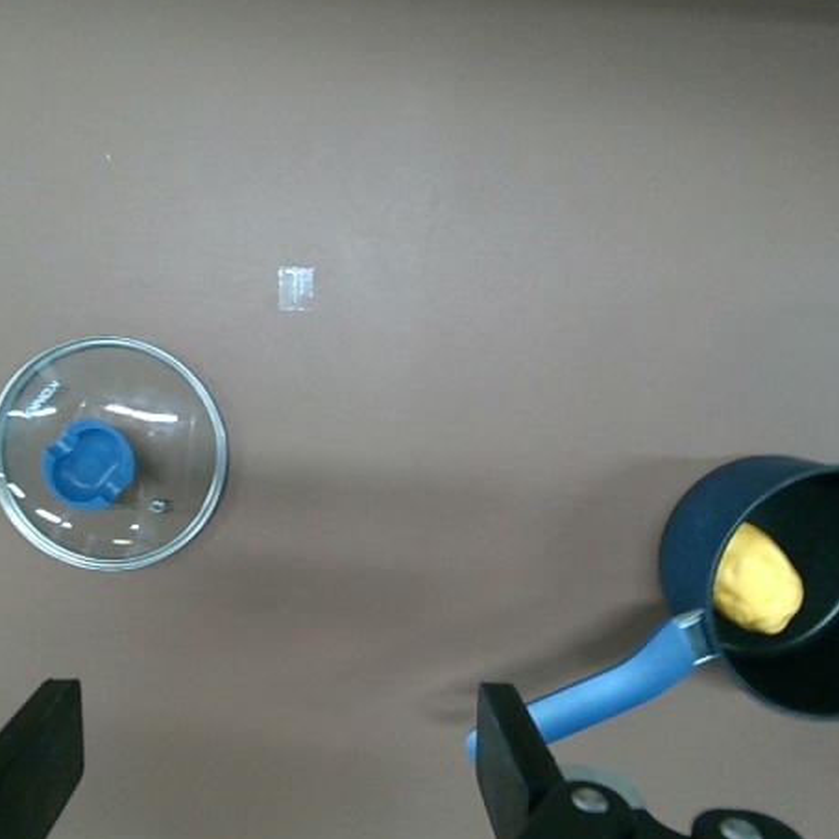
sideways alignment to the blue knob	14.8 cm to the left
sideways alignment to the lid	13.5 cm to the left
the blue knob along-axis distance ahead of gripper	31.3 cm
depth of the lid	46.9 cm
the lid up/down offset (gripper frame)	3.4 cm up
